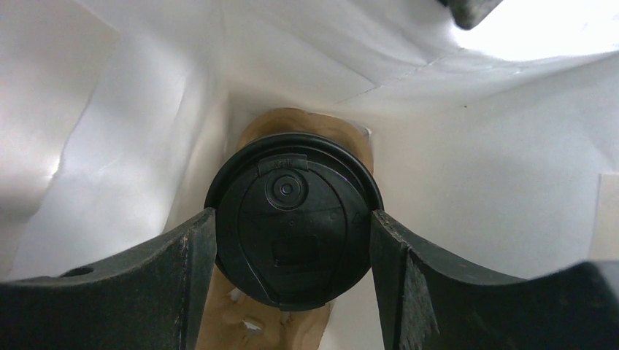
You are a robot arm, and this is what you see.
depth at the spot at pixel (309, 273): 6.0 in
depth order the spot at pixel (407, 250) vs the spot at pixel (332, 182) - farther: the spot at pixel (332, 182)
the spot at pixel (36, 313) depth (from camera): 1.9 in
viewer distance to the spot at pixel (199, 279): 4.7 in
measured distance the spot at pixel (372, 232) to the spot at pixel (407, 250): 1.7 in
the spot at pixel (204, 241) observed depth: 4.9 in
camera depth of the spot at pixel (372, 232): 5.4 in
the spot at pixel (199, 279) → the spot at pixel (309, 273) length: 2.1 in
